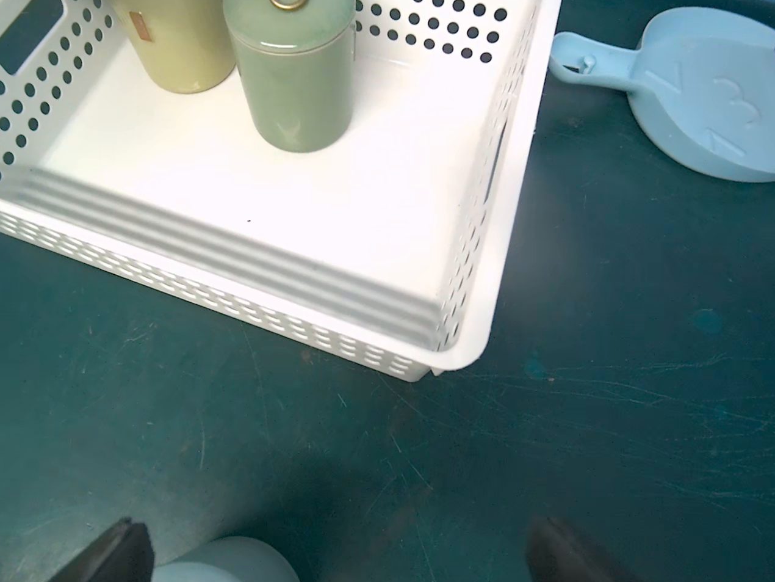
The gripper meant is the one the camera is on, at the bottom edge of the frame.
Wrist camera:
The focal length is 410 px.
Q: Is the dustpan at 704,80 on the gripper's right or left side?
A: Right.
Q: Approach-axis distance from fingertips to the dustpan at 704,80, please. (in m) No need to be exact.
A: Roughly 0.31 m.
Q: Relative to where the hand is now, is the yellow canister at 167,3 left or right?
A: The answer is left.
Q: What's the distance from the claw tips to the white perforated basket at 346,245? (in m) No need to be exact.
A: The fingertips are 0.22 m from the white perforated basket at 346,245.
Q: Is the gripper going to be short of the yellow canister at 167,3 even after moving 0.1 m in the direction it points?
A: yep
